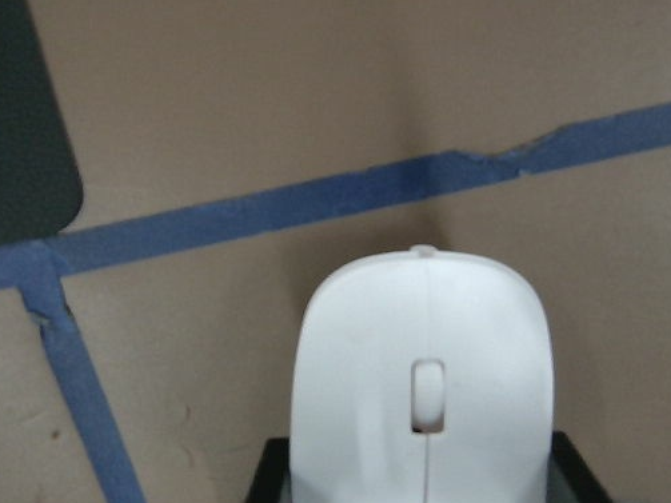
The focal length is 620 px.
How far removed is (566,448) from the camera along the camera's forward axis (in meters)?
0.140

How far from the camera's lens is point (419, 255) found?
0.459 feet

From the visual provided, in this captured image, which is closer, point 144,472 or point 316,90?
point 316,90

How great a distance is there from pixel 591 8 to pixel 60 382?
0.153m

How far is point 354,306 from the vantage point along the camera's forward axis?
13.9 cm

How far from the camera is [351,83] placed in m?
0.135

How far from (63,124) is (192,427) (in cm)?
8.1

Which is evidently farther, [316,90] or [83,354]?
[83,354]

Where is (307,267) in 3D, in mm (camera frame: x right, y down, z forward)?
(-7, 4, 149)

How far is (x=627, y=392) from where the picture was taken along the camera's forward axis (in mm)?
161

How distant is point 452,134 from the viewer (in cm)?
13.9

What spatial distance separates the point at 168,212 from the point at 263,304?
0.031 metres

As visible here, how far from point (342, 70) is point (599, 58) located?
0.189 ft

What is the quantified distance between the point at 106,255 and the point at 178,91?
0.042 m

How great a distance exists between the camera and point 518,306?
14.0 centimetres

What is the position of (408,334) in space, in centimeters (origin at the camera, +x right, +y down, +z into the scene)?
(1.7, 1.9, 13.9)

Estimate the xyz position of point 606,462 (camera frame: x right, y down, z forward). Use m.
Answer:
(0.075, 0.059, 0.168)

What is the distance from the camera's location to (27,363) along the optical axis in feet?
0.515

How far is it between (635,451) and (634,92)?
0.098 metres

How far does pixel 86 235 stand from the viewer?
0.480 feet

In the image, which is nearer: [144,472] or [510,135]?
[510,135]
